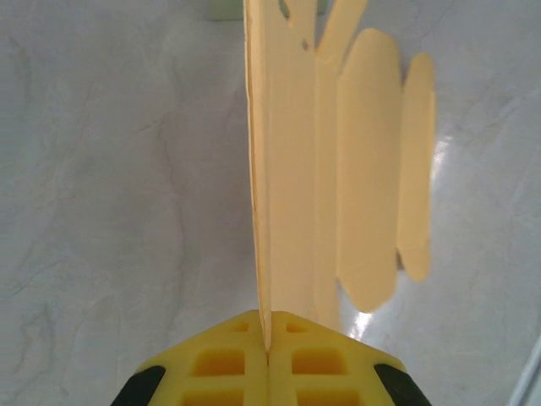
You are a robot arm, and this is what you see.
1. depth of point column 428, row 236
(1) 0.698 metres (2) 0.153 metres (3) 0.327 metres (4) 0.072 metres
3
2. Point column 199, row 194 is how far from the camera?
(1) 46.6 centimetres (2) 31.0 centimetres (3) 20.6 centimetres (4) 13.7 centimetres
2
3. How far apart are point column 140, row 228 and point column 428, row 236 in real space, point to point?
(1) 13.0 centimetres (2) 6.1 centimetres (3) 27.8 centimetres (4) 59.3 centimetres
3
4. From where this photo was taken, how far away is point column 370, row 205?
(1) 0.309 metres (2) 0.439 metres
1
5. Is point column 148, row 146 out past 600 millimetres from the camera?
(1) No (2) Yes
1
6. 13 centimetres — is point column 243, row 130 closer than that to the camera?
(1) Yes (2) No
2
